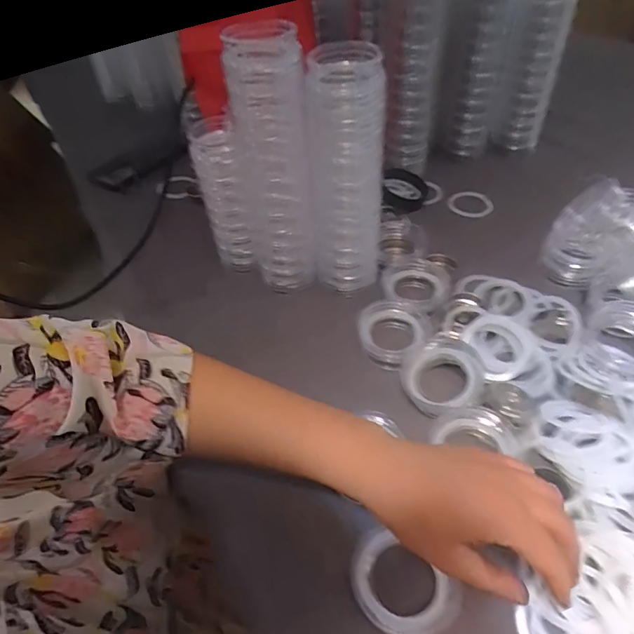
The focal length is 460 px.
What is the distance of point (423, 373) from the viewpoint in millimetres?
442

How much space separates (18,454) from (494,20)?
699 millimetres

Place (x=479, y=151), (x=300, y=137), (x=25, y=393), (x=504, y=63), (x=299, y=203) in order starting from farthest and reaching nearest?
(x=479, y=151) > (x=504, y=63) > (x=299, y=203) > (x=300, y=137) > (x=25, y=393)

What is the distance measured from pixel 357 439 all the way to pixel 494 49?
601 millimetres

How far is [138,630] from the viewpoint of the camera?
429mm

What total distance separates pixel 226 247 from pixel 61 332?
11.40 inches

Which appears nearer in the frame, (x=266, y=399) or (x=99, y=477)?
(x=266, y=399)

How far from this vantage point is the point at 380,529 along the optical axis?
1.075 ft

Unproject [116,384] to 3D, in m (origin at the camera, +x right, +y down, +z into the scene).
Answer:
(-0.129, 0.043, 0.293)

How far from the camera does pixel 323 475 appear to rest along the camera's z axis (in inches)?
10.63

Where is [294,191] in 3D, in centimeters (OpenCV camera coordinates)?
(-2.1, -11.9, 43.1)

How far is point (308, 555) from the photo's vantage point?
0.32m

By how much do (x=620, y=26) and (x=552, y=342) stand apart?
47.7 cm

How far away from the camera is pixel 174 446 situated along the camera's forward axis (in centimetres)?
29.9

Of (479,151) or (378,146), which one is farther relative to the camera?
(479,151)

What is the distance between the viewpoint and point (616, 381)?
1.345 feet

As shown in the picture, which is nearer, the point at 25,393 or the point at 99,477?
the point at 25,393

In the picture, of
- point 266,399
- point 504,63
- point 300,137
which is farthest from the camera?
point 504,63

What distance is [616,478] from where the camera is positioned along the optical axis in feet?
1.11

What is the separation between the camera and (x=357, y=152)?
40.3 cm

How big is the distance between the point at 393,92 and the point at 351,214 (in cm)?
26.1

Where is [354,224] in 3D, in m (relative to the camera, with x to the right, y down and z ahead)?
(0.037, -0.093, 0.456)

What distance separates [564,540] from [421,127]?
0.55m
